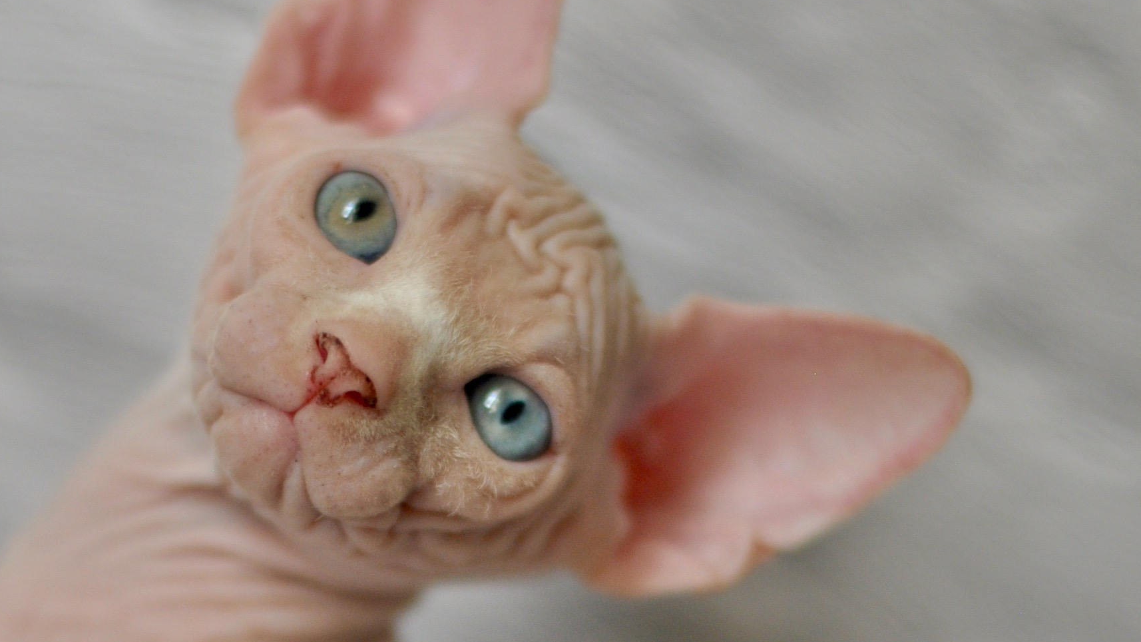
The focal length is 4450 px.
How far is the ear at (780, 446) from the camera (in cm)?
59.8
